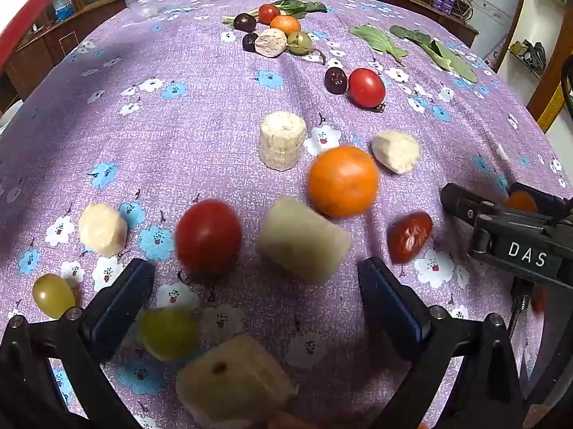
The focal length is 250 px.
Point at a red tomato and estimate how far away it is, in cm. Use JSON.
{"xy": [208, 236], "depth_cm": 9.7}
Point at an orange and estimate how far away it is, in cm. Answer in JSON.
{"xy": [343, 181], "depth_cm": 10.8}
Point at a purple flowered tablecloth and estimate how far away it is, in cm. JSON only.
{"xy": [203, 135], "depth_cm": 16.2}
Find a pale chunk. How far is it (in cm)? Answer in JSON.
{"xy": [102, 229], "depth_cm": 10.4}
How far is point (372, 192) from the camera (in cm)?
11.0
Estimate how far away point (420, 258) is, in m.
0.11
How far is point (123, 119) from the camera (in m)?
0.18
